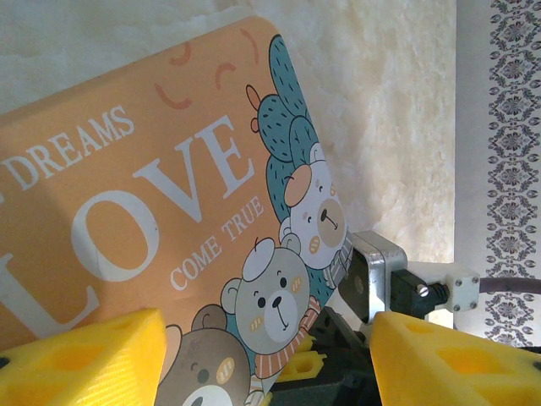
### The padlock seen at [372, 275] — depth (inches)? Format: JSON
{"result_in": 6.6}

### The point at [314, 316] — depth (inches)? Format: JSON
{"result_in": 6.2}

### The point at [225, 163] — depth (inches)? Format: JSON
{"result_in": 4.5}

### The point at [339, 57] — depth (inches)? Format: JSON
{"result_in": 11.7}

